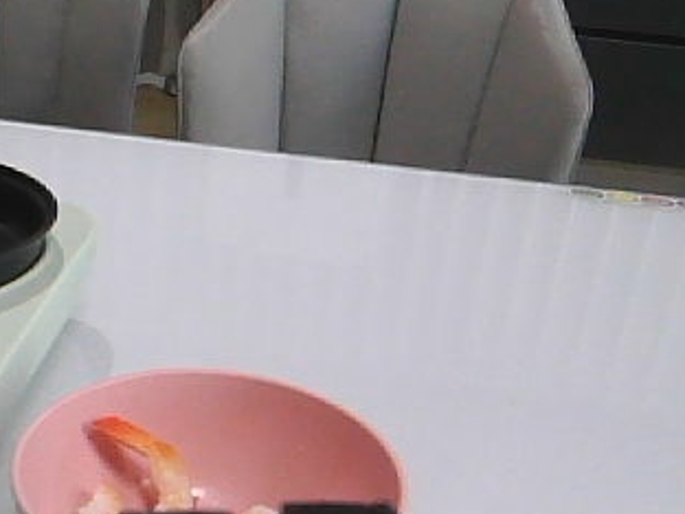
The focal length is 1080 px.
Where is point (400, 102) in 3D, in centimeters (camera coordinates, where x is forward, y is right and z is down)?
(135.1, 7.0, -19.0)

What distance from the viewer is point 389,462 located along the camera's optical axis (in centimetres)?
37.7

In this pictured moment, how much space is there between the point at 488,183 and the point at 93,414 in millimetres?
563

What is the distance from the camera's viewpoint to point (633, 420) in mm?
554

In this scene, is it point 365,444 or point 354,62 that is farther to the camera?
point 354,62

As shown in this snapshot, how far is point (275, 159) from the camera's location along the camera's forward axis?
89.6cm

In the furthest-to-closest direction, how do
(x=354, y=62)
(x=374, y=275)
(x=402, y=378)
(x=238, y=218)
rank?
(x=354, y=62) → (x=238, y=218) → (x=374, y=275) → (x=402, y=378)

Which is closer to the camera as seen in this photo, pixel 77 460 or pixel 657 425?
pixel 77 460

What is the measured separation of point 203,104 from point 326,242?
58.7cm

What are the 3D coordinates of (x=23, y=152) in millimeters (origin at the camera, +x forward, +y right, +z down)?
(829, -249, -82)

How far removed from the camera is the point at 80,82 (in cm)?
173.5

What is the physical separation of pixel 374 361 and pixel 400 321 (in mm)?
57

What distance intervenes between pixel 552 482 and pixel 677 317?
234 mm

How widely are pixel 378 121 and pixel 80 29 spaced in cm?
61.0

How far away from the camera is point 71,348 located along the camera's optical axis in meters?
0.544

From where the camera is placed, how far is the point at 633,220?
84.8 centimetres

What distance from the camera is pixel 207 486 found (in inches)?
15.93

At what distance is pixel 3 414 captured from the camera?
0.406 meters

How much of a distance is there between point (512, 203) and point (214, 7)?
583mm

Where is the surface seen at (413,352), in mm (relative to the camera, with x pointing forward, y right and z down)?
(593, 38, 52)

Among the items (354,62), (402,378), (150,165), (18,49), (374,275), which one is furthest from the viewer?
(18,49)

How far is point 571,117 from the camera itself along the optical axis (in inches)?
48.24
